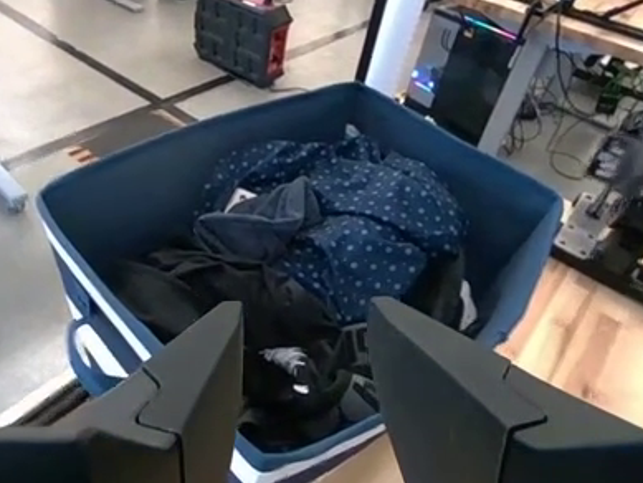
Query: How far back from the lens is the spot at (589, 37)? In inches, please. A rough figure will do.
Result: 84
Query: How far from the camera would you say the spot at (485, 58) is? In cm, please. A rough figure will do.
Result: 278
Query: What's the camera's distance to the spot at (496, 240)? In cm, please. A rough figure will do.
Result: 54
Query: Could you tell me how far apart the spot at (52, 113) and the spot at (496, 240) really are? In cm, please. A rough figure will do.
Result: 249
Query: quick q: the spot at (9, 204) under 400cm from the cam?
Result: yep
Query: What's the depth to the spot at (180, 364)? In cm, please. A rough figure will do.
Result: 7
